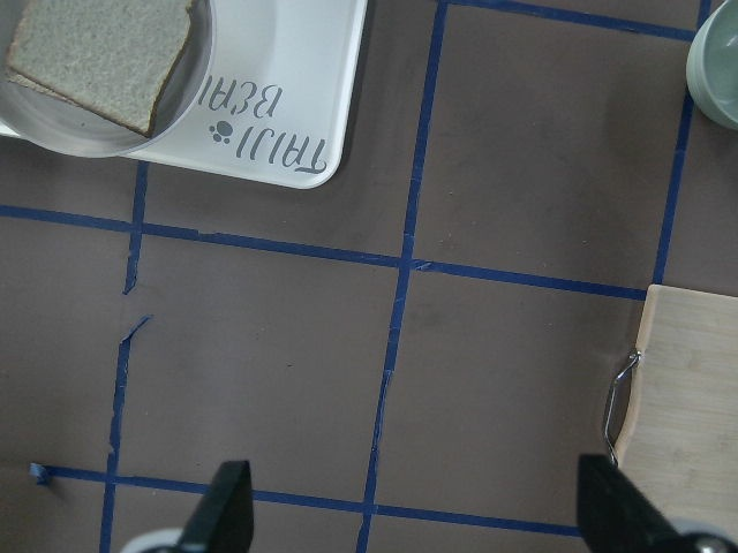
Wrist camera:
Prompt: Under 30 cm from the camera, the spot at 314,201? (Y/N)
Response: N.

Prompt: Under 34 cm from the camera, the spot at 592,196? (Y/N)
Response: N.

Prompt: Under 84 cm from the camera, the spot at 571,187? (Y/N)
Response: Y.

